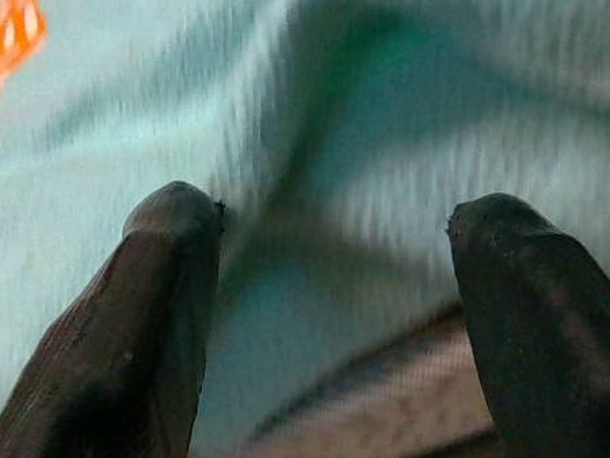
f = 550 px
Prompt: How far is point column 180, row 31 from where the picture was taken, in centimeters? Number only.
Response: 12.0

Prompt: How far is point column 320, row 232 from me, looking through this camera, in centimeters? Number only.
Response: 10.9

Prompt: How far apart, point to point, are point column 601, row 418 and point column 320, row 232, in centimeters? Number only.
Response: 6.0

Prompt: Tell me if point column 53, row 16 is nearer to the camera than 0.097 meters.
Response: No.

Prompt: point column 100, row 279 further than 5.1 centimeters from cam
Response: Yes.

